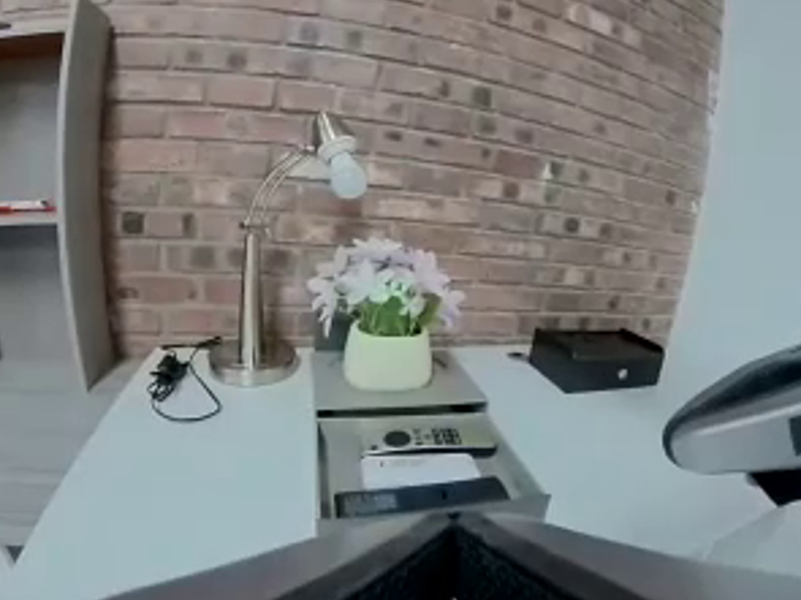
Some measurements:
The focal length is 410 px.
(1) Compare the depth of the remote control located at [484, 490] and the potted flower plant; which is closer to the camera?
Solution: It's the remote control.
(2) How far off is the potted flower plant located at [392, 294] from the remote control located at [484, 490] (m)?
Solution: I get 0.248 metres.
